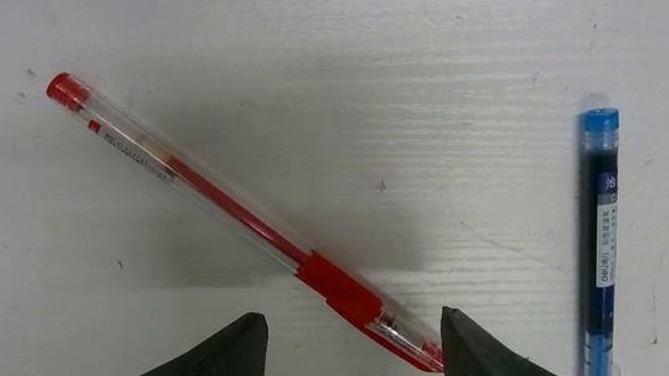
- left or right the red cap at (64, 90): Left
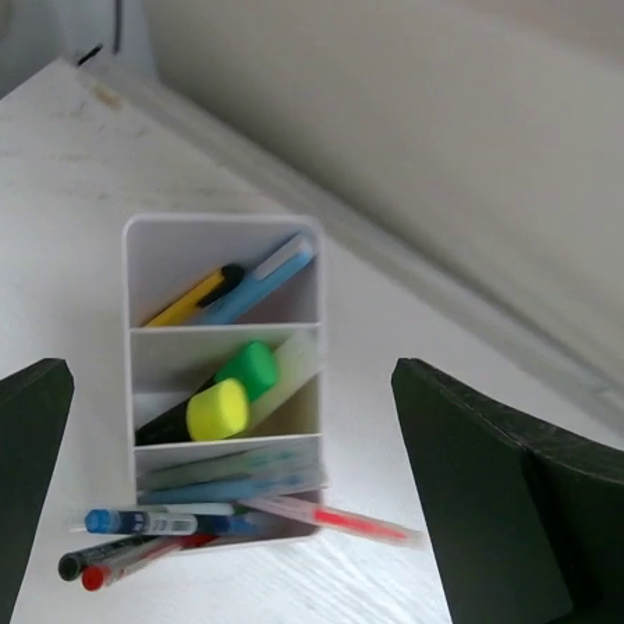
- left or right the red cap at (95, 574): Left
